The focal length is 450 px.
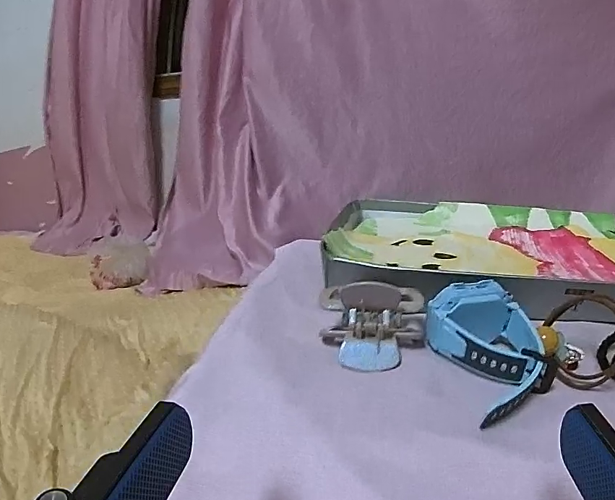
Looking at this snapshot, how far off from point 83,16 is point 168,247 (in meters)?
1.033

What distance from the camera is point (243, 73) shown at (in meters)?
1.105

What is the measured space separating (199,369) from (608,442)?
0.205 meters

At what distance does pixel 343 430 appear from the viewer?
189 mm

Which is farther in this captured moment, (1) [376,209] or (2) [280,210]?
(2) [280,210]

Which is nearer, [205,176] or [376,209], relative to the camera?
[376,209]

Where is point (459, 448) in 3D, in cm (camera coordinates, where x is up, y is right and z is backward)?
(-8.7, 6.4, -17.1)

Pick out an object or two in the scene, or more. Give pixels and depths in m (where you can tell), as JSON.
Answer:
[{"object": "light blue watch", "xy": [482, 331]}, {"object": "yellow bead", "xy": [551, 338], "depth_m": 0.225}, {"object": "shallow grey tray", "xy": [529, 294]}]

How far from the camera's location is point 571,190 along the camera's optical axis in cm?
104.2

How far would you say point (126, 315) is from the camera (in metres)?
0.976

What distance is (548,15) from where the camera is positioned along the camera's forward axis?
37.86 inches

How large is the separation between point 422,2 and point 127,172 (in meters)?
1.092

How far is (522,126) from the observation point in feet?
3.432

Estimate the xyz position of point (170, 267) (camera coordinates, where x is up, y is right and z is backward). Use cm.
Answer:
(-3.9, -34.1, -107.3)

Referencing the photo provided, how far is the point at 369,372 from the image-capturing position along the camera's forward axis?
0.772 ft

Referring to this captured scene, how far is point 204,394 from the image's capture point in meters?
0.214

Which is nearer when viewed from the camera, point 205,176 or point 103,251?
point 205,176

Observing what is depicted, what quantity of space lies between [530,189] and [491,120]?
0.213 metres
